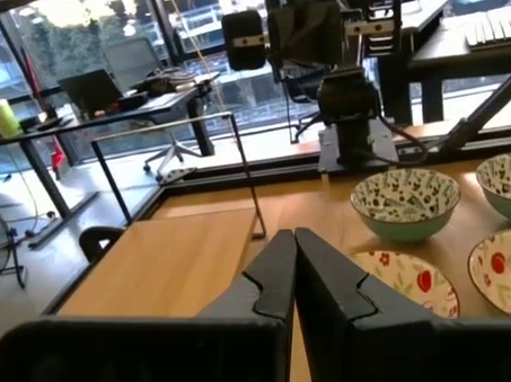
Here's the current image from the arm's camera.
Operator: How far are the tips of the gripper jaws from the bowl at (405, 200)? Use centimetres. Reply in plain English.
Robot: The gap between the jaw tips and the bowl at (405, 200) is about 39.5 cm.
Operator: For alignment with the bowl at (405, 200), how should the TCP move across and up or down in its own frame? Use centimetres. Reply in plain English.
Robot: Aligning the claw with the bowl at (405, 200) in the gripper frame takes 17.2 cm to the right and 12.4 cm down.
